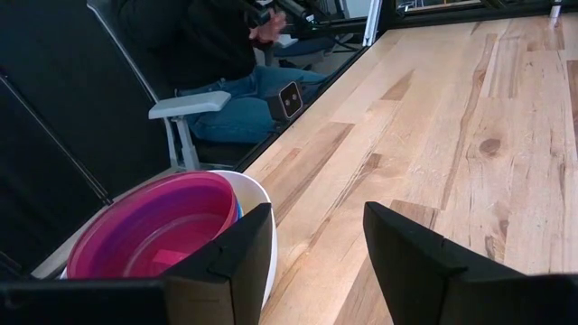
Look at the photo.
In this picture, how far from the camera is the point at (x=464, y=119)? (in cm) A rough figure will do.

approx. 35 centimeters

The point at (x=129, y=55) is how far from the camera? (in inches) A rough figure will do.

approx. 29 inches

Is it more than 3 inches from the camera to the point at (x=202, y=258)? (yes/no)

no

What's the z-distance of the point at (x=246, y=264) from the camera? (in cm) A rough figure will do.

approx. 7 centimeters

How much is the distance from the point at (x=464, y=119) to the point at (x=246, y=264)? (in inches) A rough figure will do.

approx. 14 inches

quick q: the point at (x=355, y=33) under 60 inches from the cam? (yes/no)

yes

